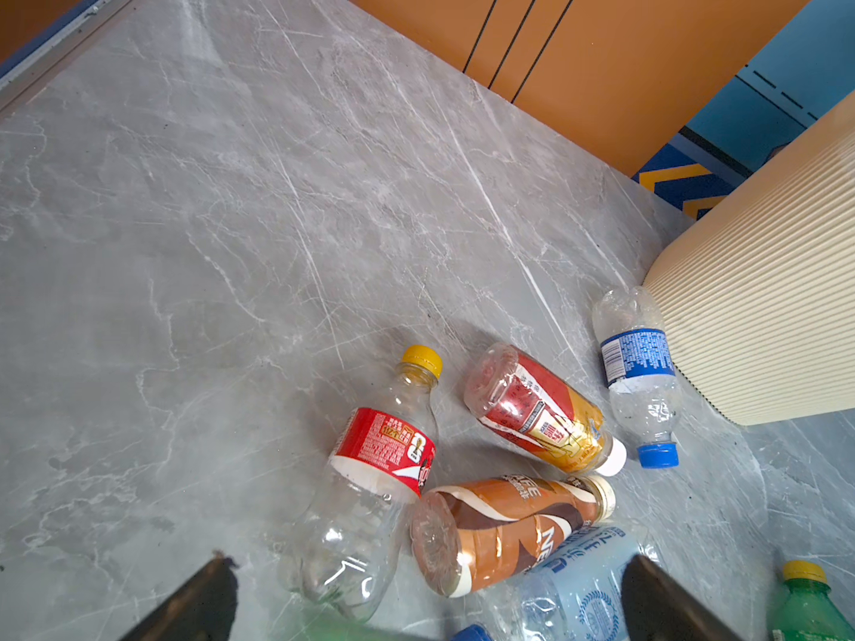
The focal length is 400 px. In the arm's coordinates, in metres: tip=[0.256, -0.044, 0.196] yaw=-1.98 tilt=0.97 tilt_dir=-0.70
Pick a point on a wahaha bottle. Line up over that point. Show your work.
Wahaha bottle: at (339, 563)
Where the gripper would land: (327, 570)
Gap right in the picture ≈ 0.005 m
Gap up in the picture ≈ 0.003 m
Picture right, in the arm's axes = (cos(yaw), sin(yaw)) = (cos(-1.98), sin(-1.98)) = (-0.398, -0.917)
Picture up, in the arm's axes = (-sin(yaw), cos(yaw)) = (0.917, -0.398)
Move = gap right * picture right + gap up * picture up = 0.005 * (-0.398, -0.917) + 0.003 * (0.917, -0.398) = (0.001, -0.006) m
Target = tip + move = (0.256, -0.044) + (0.001, -0.006) = (0.257, -0.050) m
Length of the move = sqrt(0.001^2 + (-0.006)^2) = 0.006 m
Lined up before moving (within 0.02 m)? 0.006 < 0.02, so yes
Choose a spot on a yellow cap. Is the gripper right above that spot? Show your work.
Yellow cap: at (423, 356)
Where the gripper would land: (327, 570)
Gap right in the picture ≈ 0.056 m
Gap up in the picture ≈ 0.125 m
Picture right, in the arm's axes = (cos(yaw), sin(yaw)) = (cos(-1.98), sin(-1.98)) = (-0.398, -0.917)
Picture up, in the arm's axes = (-sin(yaw), cos(yaw)) = (0.917, -0.398)
Move = gap right * picture right + gap up * picture up = 0.056 * (-0.398, -0.917) + 0.125 * (0.917, -0.398) = (0.092, -0.101) m
Target = tip + move = (0.256, -0.044) + (0.092, -0.101) = (0.348, -0.145) m
Length of the move = sqrt(0.092^2 + (-0.101)^2) = 0.137 m
Lined up (within 0.02 m)? 0.137 >= 0.02, so no
